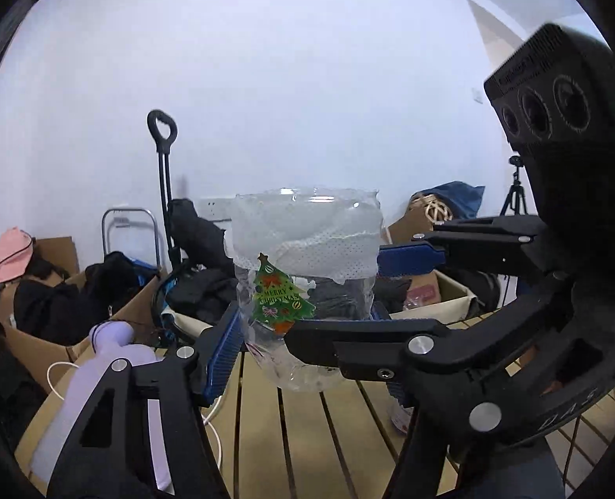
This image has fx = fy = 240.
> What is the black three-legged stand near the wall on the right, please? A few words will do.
A tripod
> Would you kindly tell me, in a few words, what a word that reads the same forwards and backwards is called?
A palindrome
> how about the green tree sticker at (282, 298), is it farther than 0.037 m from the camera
yes
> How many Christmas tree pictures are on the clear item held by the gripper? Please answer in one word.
One
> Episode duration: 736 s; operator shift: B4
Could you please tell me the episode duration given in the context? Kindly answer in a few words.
736 s
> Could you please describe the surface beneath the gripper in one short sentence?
It is a tan surface made of slats with dark gaps between them.
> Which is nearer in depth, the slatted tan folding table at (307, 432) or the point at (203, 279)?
the slatted tan folding table at (307, 432)
